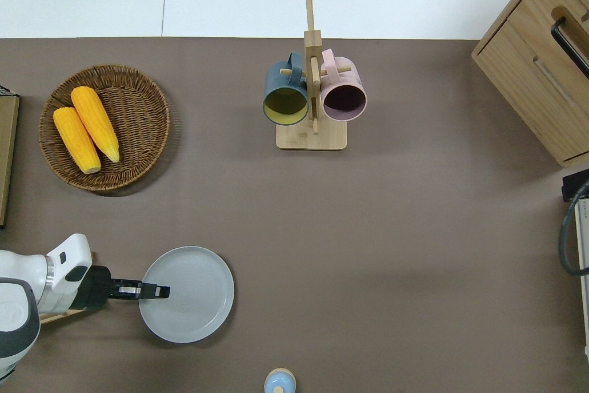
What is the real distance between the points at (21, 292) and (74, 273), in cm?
7.4
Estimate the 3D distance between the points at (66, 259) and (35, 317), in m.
0.096
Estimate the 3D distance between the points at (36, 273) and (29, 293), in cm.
4.7
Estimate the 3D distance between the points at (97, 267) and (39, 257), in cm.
8.8
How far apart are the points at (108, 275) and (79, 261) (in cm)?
8.7
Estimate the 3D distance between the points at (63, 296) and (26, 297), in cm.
7.3
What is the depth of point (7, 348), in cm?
48.7
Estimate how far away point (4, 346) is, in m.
0.485
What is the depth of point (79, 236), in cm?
62.6
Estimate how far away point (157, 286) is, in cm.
76.2
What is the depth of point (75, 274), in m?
0.598
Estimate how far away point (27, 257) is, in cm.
59.4
